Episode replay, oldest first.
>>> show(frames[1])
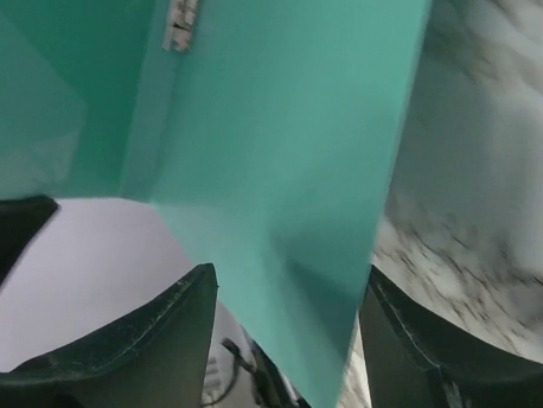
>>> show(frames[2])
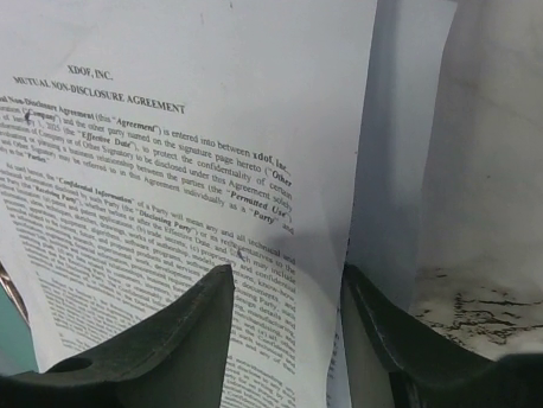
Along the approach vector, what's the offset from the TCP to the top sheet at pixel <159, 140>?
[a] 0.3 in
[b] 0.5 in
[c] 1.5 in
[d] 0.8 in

c

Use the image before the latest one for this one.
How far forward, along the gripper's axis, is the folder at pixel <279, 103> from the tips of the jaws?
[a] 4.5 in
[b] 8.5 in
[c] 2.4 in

c

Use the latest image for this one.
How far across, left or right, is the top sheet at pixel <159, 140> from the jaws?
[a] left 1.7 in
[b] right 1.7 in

a

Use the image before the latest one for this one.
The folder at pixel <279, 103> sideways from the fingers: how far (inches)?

Left 0.1 in

